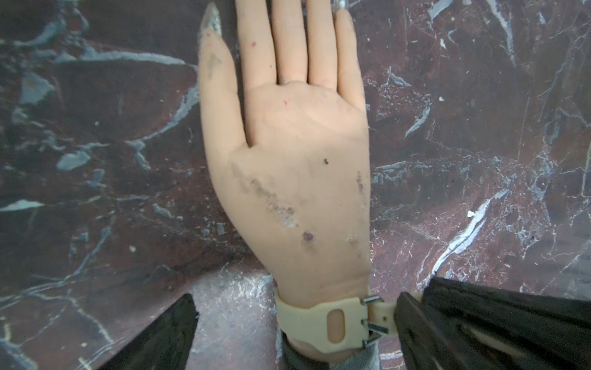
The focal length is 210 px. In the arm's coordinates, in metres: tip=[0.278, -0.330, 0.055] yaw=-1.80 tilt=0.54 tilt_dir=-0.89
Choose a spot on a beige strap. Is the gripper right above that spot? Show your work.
Beige strap: pixel (302, 322)
Spot straight below the gripper: (294, 301)
Gap right in the image ≈ 0.003 m
Gap up in the image ≈ -0.009 m
Image right, in the arm's axes = (cos(yaw), sin(yaw)) = (cos(-1.80), sin(-1.80)) = (-0.227, -0.974)
Image up, in the arm's axes = (-sin(yaw), cos(yaw)) = (0.974, -0.227)
Move = gap right * image right + gap up * image up = 0.003 * (-0.227, -0.974) + (-0.009) * (0.974, -0.227) = (-0.009, -0.001) m
New position = tip + move = (0.278, -0.330) + (-0.009, -0.001) = (0.269, -0.331) m
Distance to move = sqrt((-0.009)^2 + (-0.001)^2) = 0.009 m
Lined up (within 0.02 m)? 0.009 < 0.02, so yes
